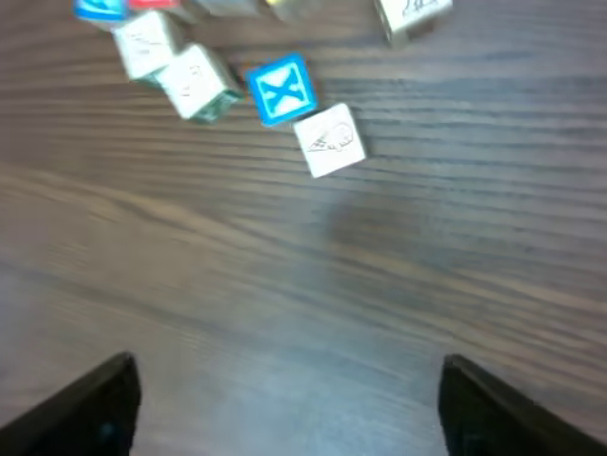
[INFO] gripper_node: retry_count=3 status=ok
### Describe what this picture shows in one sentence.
Several small white, blue and red blocks sit on a wood-grained surface, with two dark gripper fingers at the bottom of the view.

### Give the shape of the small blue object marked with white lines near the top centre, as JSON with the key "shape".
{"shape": "cube"}

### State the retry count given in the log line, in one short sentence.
The retry count is 3.

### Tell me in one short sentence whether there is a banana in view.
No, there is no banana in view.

### Exceeds 1 centimeter in width: the cream block at <330, 139>? Reply YES or NO.
YES.

